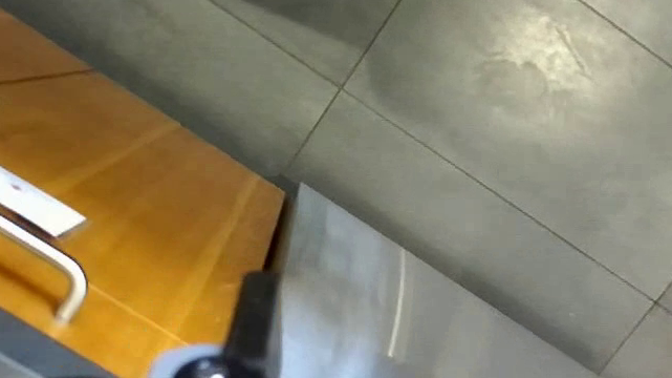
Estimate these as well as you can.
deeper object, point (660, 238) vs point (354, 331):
point (660, 238)
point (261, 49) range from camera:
44.2 in
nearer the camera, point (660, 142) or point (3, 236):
point (3, 236)
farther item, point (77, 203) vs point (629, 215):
point (629, 215)
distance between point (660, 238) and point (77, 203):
36.0 in
